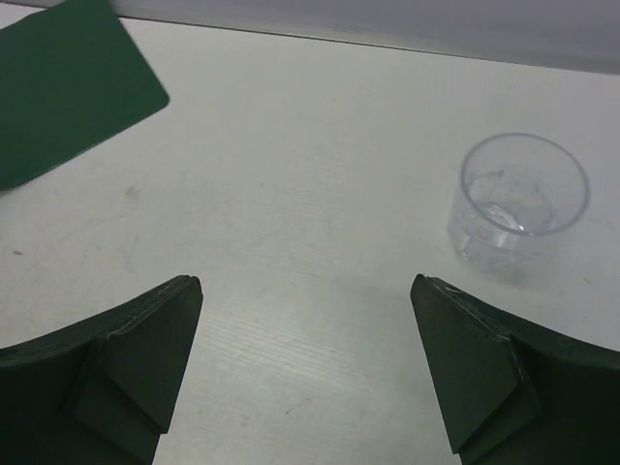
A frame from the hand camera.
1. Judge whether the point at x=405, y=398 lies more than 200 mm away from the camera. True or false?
true
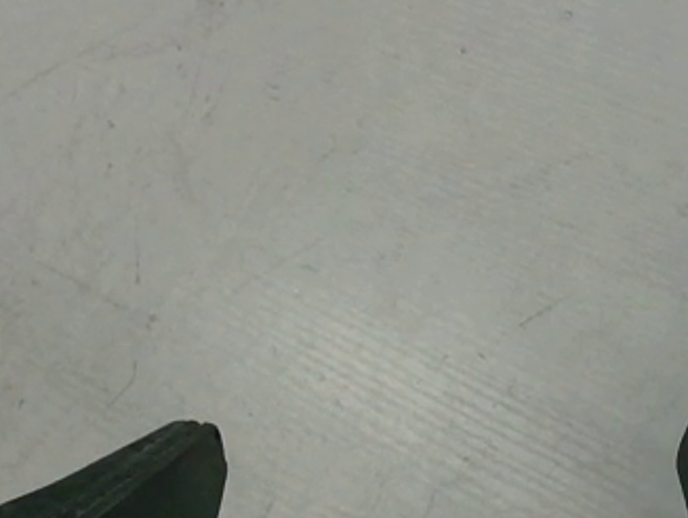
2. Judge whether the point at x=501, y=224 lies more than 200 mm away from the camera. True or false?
true
